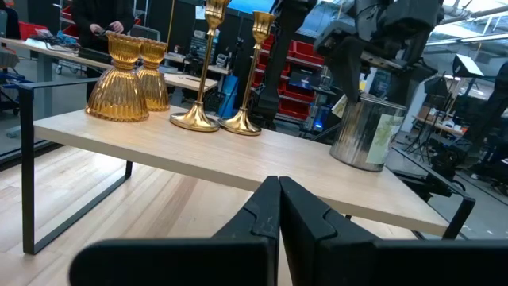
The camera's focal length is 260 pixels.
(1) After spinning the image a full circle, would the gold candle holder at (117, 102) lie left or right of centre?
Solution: left
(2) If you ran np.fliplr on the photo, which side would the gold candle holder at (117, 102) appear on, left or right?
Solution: right
